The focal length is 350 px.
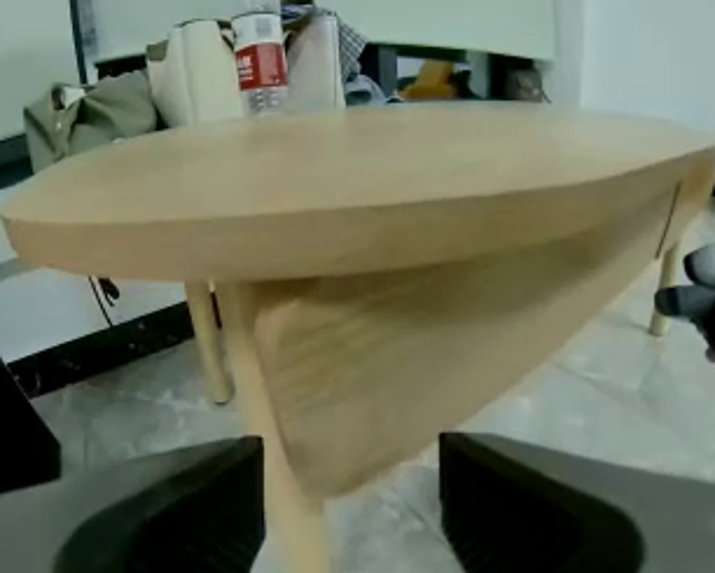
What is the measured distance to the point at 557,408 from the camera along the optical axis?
53.9cm

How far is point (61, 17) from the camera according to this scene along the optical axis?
45.2 centimetres

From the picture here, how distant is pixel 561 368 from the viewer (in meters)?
0.62

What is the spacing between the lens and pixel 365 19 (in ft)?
2.73

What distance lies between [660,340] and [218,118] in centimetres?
102.1

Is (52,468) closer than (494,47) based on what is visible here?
Yes

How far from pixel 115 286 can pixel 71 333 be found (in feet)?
0.44

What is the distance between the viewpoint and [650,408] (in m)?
0.51

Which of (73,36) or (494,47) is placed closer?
(73,36)

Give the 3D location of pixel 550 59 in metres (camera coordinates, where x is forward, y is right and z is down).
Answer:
(1.246, 0.850, -0.972)

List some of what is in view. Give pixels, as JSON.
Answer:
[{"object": "water bottle", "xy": [262, 38]}]

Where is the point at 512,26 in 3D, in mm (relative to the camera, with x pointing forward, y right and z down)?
(1082, 605, -981)

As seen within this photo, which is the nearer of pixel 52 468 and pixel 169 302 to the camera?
pixel 52 468

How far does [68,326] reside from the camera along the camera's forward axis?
54.4cm

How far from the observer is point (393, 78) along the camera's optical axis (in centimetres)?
96.9

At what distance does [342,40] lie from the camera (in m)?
0.56

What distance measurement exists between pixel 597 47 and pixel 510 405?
5.246 ft

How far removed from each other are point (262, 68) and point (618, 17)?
1889mm
